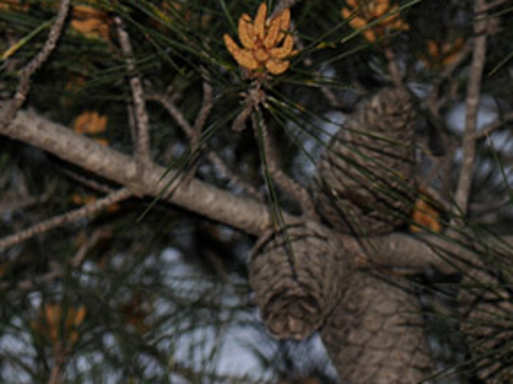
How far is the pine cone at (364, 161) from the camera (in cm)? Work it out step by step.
Edge pixels: (380, 89), (380, 235)
Real size ≈ 5.3 cm
Size in the image = 235 - 89 = 146 px
Focal length ≈ 6310 px
Depth = focal length · real size / size in the image = 6310 · 5.3 / 146 = 229.1 cm
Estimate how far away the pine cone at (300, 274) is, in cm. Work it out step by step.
Edge pixels: (300, 222), (300, 340)
Real size ≈ 4.3 cm
Size in the image = 340 - 222 = 118 px
Depth = focal length · real size / size in the image = 6310 · 4.3 / 118 = 229.9 cm
